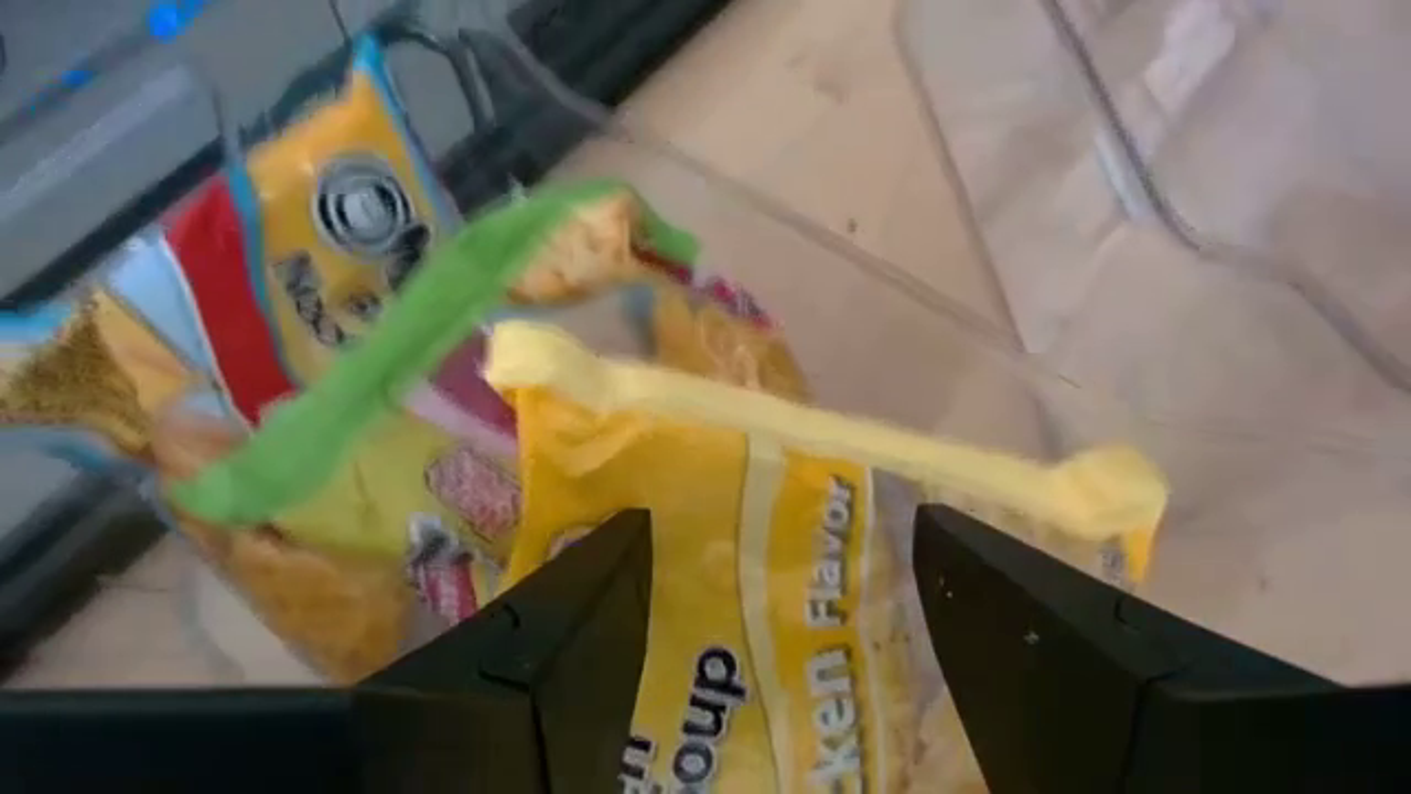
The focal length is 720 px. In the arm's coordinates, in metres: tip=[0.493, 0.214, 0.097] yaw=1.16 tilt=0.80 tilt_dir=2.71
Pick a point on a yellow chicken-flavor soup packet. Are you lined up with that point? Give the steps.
Yellow chicken-flavor soup packet: at (728, 530)
Spot straight below the gripper: (777, 528)
Gap right in the image: about -0.008 m
Gap up in the image: about 0.000 m
Image right, in the arm's axes = (cos(yaw), sin(yaw)) = (cos(1.16), sin(1.16)) = (0.399, 0.917)
Image up, in the arm's axes = (-sin(yaw), cos(yaw)) = (-0.917, 0.399)
Move = gap right * image right + gap up * image up = -0.008 * (0.399, 0.917) + 0.000 * (-0.917, 0.399) = (-0.003, -0.007) m
New position = tip + move = (0.493, 0.214) + (-0.003, -0.007) = (0.490, 0.207) m
Length of the move = sqrt((-0.003)^2 + (-0.007)^2) = 0.008 m
Lined up (within 0.02 m)? 0.008 < 0.02, so yes
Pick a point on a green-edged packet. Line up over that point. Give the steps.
Green-edged packet: at (378, 398)
Spot straight below the gripper: (777, 528)
Gap right in the image: about -0.067 m
Gap up in the image: about 0.024 m
Image right, in the arm's axes = (cos(yaw), sin(yaw)) = (cos(1.16), sin(1.16)) = (0.399, 0.917)
Image up, in the arm's axes = (-sin(yaw), cos(yaw)) = (-0.917, 0.399)
Move = gap right * image right + gap up * image up = -0.067 * (0.399, 0.917) + 0.024 * (-0.917, 0.399) = (-0.049, -0.052) m
New position = tip + move = (0.493, 0.214) + (-0.049, -0.052) = (0.444, 0.162) m
Length of the move = sqrt((-0.049)^2 + (-0.052)^2) = 0.071 m
Already lined up (within 0.02 m)? 0.071 >= 0.02, so no
